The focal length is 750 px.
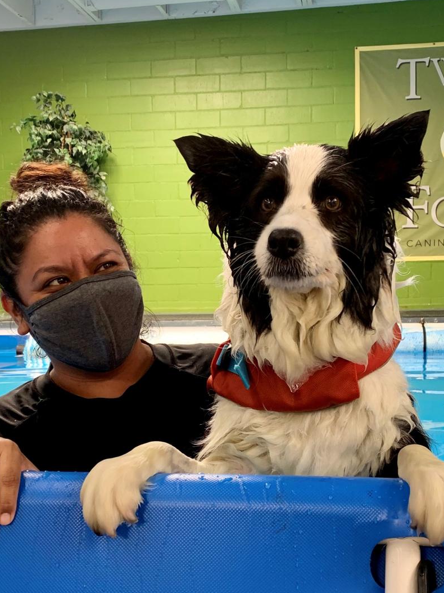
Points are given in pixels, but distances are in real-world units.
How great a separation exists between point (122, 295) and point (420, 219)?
22.1ft

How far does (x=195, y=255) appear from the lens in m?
8.30

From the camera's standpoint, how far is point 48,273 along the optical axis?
170 cm

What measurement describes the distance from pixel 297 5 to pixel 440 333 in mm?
4365

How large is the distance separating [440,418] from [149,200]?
536cm

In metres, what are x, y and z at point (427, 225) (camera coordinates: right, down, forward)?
(2.18, -0.74, 7.94)

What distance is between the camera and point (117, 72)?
28.0 ft

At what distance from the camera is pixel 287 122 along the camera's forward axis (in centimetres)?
818

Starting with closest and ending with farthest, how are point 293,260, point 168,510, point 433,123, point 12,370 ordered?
point 168,510
point 293,260
point 12,370
point 433,123

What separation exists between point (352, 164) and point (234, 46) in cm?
716

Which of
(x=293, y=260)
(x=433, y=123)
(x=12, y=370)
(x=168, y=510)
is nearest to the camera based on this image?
(x=168, y=510)

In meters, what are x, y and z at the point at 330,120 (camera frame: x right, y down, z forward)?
(1.16, -1.87, 8.14)

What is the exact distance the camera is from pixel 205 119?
8392 millimetres

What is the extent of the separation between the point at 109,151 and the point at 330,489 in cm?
779

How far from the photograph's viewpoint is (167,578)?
102 cm

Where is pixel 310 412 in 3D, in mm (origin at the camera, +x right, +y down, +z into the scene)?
(174, 229, 1451)

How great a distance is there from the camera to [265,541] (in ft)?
3.27

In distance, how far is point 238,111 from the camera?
8271 mm

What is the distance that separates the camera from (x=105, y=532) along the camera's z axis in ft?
3.37

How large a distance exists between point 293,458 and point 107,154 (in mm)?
7323

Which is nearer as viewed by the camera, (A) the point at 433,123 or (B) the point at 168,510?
(B) the point at 168,510

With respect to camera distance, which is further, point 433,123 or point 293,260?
point 433,123

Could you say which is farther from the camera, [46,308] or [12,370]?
[12,370]
